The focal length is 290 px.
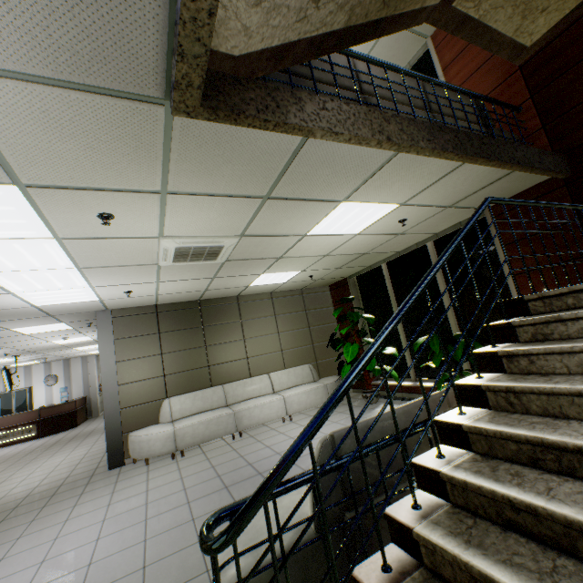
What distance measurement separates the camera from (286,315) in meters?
8.39

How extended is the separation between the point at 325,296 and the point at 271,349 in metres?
2.45

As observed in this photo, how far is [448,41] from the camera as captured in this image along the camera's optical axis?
519 centimetres

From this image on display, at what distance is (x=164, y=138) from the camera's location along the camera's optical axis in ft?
6.68

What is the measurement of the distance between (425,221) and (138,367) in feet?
21.6

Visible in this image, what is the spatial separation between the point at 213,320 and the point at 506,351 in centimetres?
647

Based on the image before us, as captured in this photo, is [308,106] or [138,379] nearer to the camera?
[308,106]

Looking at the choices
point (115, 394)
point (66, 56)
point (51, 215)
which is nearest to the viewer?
point (66, 56)

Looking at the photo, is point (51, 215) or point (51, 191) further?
point (51, 215)

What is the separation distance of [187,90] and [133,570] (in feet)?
13.0

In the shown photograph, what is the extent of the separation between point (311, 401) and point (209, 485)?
3400 mm

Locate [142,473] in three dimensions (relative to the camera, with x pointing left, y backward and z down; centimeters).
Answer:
(271, -530, 331)

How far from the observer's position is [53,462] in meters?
7.49

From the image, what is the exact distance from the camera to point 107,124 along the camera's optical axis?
1820 mm

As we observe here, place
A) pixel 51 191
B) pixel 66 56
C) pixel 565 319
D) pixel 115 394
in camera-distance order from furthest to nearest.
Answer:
pixel 115 394, pixel 51 191, pixel 565 319, pixel 66 56

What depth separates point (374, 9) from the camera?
2.40 meters

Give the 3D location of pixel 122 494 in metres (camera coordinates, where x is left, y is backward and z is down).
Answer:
(2.63, -4.53, 3.15)

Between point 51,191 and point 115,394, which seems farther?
point 115,394

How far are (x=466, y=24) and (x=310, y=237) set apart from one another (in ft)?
10.4

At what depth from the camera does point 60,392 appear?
15172mm

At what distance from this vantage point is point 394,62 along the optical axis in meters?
5.86

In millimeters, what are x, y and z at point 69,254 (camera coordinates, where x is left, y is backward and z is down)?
(2675, -3516, -445)

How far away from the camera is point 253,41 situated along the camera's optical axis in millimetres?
1774
